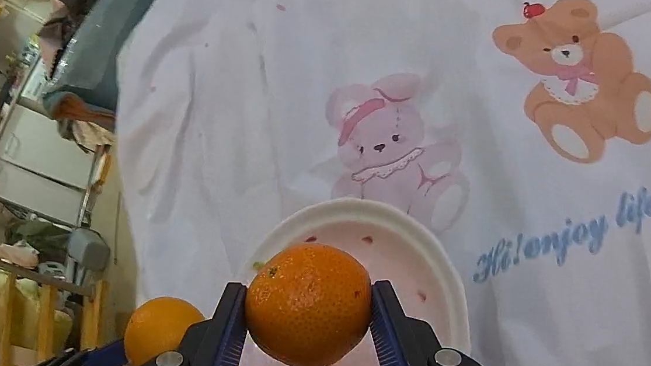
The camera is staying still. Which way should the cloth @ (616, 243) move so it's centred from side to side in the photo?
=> left
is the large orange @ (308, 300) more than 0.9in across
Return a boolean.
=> true
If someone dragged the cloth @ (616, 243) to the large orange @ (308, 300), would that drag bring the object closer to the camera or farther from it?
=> closer
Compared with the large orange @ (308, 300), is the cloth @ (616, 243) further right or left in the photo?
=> right
